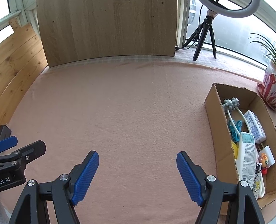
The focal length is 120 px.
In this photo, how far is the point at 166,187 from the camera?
17.0 cm

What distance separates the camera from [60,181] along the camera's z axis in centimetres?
5.8

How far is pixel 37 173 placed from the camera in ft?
0.606

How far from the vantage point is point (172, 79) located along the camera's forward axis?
32.2 centimetres

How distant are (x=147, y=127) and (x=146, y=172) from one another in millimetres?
87

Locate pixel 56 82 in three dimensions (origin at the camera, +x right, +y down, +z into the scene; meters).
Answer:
(-0.279, -0.106, 0.356)

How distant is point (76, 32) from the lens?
0.347m

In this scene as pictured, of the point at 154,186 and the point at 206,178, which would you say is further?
the point at 154,186

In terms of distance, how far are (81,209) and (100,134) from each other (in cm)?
15.6

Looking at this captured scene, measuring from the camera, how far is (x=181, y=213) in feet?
0.446

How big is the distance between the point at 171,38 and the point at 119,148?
0.383 meters

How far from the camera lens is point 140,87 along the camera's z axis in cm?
30.8

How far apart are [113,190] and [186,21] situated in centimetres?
59.0

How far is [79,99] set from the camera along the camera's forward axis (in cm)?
30.2

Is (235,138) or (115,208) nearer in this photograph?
(115,208)

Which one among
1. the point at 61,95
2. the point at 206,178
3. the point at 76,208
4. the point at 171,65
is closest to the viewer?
the point at 206,178

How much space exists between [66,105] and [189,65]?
392 mm

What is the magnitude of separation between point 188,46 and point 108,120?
1.592 ft

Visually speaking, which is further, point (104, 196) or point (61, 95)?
point (61, 95)

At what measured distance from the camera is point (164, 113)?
0.258m

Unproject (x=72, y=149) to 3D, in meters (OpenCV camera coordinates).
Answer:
(-0.136, 0.077, 0.223)

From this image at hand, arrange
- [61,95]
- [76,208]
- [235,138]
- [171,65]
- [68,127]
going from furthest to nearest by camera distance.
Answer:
[171,65]
[61,95]
[68,127]
[235,138]
[76,208]

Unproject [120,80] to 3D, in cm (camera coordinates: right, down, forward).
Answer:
(-4.6, -8.6, 32.9)
